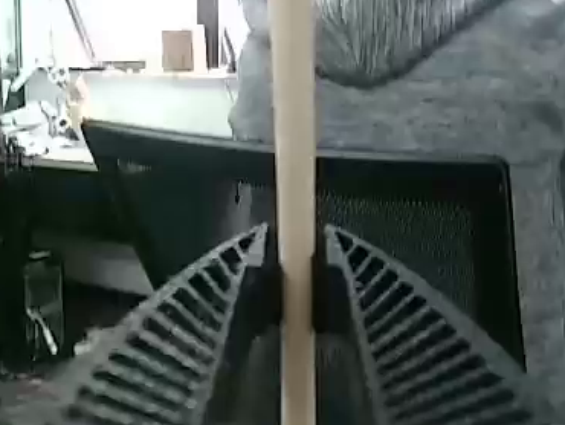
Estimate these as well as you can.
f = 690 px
Along the viewing direction, how far away is the surface at 60,58?
A: 102 inches
B: 148 inches
A
Along the viewing direction, how far away is the surface at 260,245?
A: 1 inch
B: 2 inches
C: 3 inches
D: 5 inches
D
What's the depth of the surface at 154,363 in this frame?
A: 8 inches
B: 4 inches
C: 2 inches
B
I'd like to know how much farther the surface at 148,2 is than the surface at 536,121 from where the camera is.
A: 69 inches
B: 33 inches
C: 16 inches
D: 143 inches
A
The surface at 463,401 is how far from the camera?
A: 7 inches
B: 4 inches
B
How far is the surface at 500,126 away from the surface at 463,401?
A: 10 inches
B: 20 inches
B
How far does the surface at 536,121 sit from the surface at 60,58?
A: 20 inches
B: 91 inches
C: 9 inches
D: 43 inches
B
If you measured straight from the surface at 148,2 to the surface at 154,363 with a ruler, what would you get?
A: 354 inches
B: 182 inches
C: 94 inches
D: 689 inches
C
